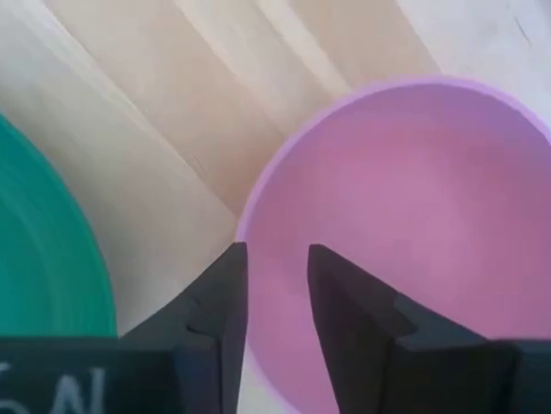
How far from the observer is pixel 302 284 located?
17.4 centimetres

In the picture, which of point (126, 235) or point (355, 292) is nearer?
point (355, 292)

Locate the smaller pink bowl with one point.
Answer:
[431, 230]

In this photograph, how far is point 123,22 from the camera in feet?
0.576

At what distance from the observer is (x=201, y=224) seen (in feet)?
0.647

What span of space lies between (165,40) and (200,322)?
163mm

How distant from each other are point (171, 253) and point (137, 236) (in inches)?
0.79

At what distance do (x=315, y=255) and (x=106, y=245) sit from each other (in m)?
0.132

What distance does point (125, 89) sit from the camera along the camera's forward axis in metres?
0.180

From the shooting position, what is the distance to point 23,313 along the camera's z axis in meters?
0.175

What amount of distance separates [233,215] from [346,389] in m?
0.132

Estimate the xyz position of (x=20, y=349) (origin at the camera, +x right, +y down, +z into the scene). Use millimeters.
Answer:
(-24, 13, 33)

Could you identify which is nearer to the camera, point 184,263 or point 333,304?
point 333,304

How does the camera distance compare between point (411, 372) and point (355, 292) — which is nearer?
point (411, 372)

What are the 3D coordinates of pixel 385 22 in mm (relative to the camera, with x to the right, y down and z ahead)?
(59, -101, 208)

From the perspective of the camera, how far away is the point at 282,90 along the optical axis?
199 millimetres

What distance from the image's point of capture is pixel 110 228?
0.610ft

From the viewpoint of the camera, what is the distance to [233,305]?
0.075 m
